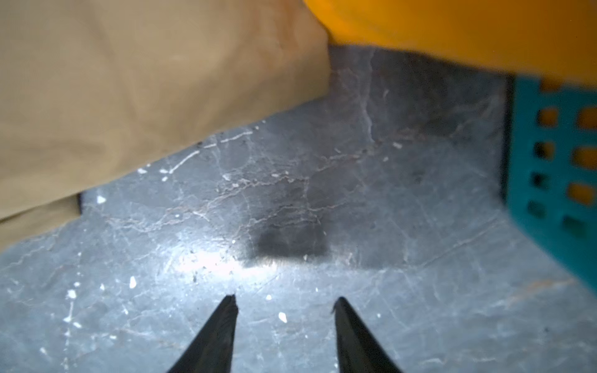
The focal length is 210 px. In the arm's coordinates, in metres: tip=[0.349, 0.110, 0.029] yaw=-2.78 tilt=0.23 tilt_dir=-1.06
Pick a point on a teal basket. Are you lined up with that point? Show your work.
Teal basket: pixel (533, 202)
Where the gripper would land: (286, 277)
Gap right in the picture ~ 0.101 m
Gap up in the picture ~ 0.045 m
Picture right, in the arm's axes = (cos(yaw), sin(yaw)) = (cos(-2.78), sin(-2.78)) = (-0.935, -0.354)
Picture up, in the arm's axes = (-sin(yaw), cos(yaw)) = (0.354, -0.935)
Move = gap right * picture right + gap up * picture up = 0.101 * (-0.935, -0.354) + 0.045 * (0.354, -0.935) = (-0.079, -0.078) m
New position = tip + move = (0.349, 0.110) + (-0.079, -0.078) = (0.270, 0.032) m
Length of the move = sqrt((-0.079)**2 + (-0.078)**2) = 0.111 m
Lined up (within 0.02 m)? 0.111 >= 0.02, so no
